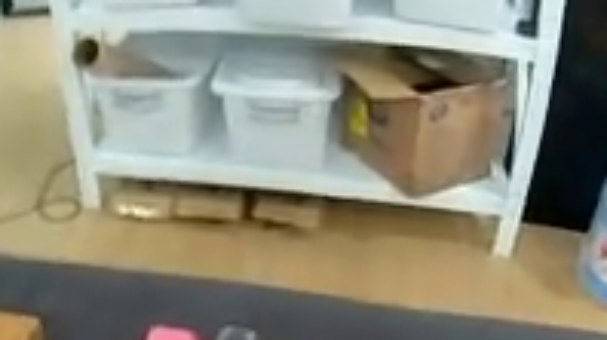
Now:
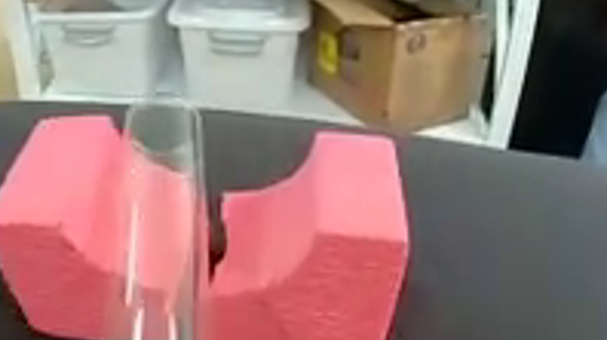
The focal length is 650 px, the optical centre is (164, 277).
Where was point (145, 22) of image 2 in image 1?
[190, 90]
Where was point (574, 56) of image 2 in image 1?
[591, 110]
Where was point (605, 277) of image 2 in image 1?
out of view
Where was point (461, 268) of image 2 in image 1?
out of view
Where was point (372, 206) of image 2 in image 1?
out of view
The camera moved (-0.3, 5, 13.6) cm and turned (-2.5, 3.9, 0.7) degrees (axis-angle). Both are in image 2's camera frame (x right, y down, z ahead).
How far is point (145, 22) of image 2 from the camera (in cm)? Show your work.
Same point in image 1: (190, 90)
Lens distortion: too large to triangulate
Depth by eye ≈ 137.9 cm
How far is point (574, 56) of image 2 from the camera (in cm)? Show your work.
Same point in image 1: (591, 110)
Lens distortion: too large to triangulate
Depth by eye ≈ 125.6 cm
